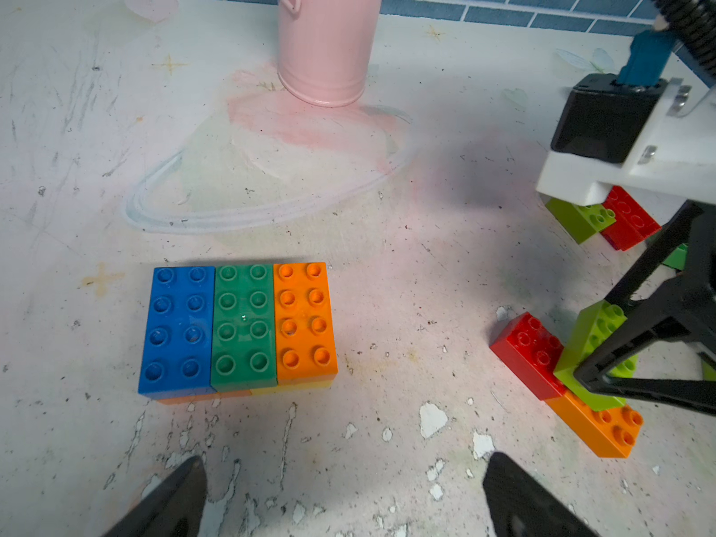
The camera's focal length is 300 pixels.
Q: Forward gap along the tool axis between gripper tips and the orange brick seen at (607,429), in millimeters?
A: 71 mm
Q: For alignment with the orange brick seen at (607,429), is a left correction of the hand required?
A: Nope
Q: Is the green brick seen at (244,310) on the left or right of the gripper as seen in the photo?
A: Left
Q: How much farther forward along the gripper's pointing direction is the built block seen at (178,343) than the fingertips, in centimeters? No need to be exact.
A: 6 cm
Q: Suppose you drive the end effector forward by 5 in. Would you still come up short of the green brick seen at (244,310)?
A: Nope
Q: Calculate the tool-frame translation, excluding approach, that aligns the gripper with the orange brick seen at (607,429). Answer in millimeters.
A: 168 mm right, 75 mm down
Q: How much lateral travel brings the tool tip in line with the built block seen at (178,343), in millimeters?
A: 86 mm left
